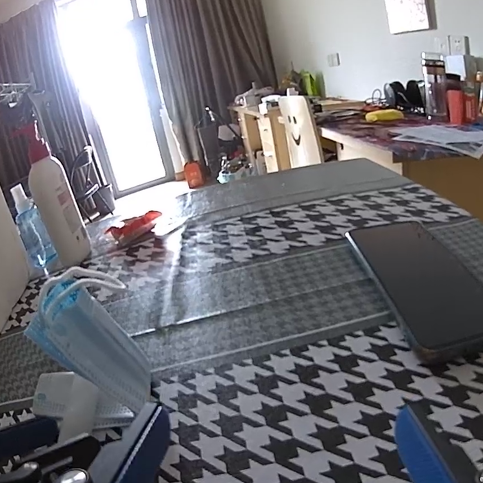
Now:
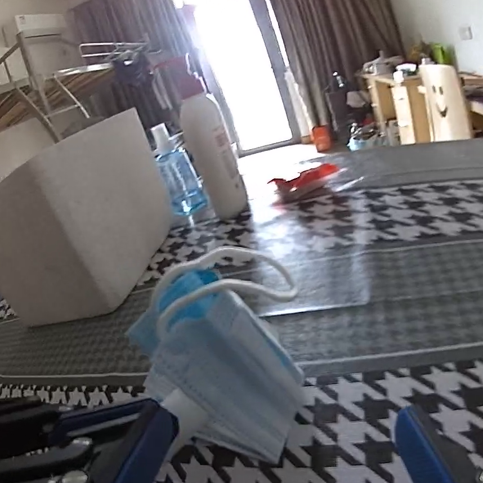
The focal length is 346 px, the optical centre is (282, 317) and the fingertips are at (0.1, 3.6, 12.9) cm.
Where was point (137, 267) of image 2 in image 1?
[0, 318]
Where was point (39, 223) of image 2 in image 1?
out of view
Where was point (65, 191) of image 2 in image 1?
out of view
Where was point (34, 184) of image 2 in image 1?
out of view
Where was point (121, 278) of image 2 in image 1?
out of view
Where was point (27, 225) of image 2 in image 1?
out of view
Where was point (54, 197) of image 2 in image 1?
out of view
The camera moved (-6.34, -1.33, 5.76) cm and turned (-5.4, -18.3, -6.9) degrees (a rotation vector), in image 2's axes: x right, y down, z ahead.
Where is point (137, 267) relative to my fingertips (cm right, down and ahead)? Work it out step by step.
In image 1: (0, 318)
Lens distortion: too large to triangulate
Estimated depth: about 32.5 cm
Right of the camera: about -14.7 cm
Down from the camera: about -5.1 cm
From the fingertips = (right, down, depth) - fingertips = (-14.7, -5.1, 32.5) - (0.1, 3.6, 12.9) = (-14.8, -8.7, 19.6) cm
Between the fingers? no
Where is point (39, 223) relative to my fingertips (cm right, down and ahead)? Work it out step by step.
In image 1: out of view, so can't triangulate
Estimated depth: about 22.7 cm
Right of the camera: about -20.2 cm
Down from the camera: about -7.8 cm
From the fingertips = (right, down, depth) - fingertips = (-20.2, -7.8, 22.7) - (0.1, 3.6, 12.9) = (-20.3, -11.4, 9.8) cm
Between the fingers? no
